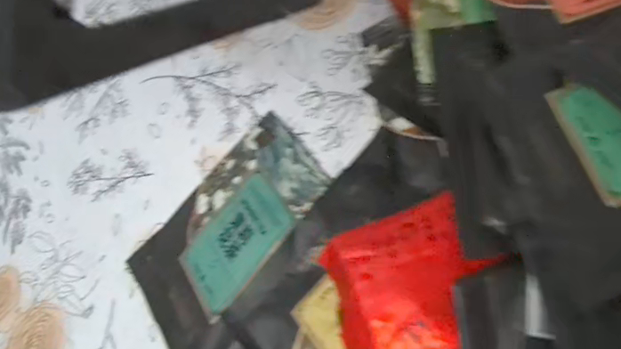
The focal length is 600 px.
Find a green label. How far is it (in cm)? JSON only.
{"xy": [247, 227], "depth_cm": 24.0}
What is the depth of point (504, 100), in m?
0.189
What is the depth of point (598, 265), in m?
0.162
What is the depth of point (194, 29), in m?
0.137
